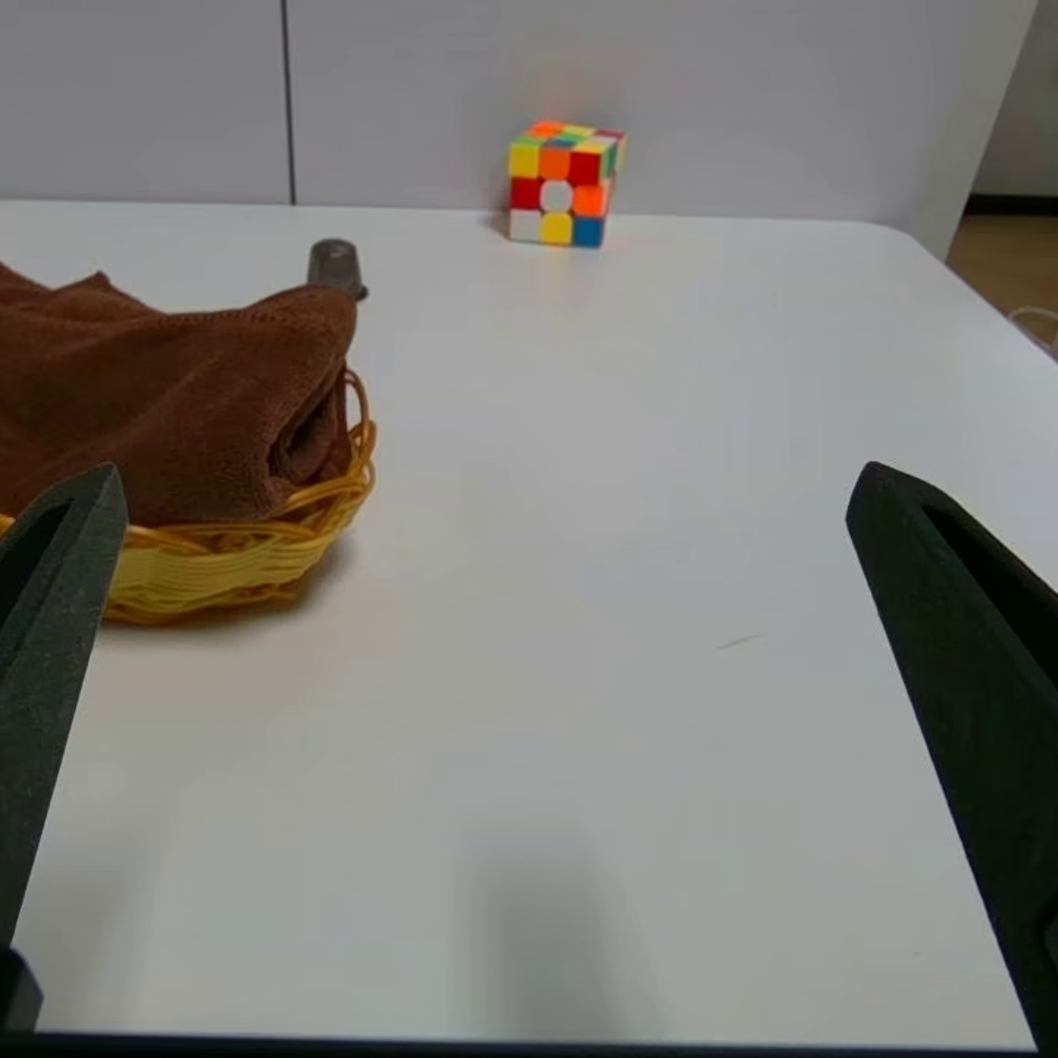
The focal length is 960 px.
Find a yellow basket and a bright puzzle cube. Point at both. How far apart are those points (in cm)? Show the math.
Yellow basket: at (213, 563), depth ≈ 25.8 cm
Bright puzzle cube: at (566, 156), depth ≈ 54.3 cm
Gap in the image plane ≈ 26.6 cm
Depth gap = 54.3 − 25.8 = 28.5 cm
Total distance = √(gap in the image plane² + depth gap²) = √(26.6² + 28.5²) = 39.0 cm
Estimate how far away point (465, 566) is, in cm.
31.4
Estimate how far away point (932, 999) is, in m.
0.194
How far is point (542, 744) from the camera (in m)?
0.251
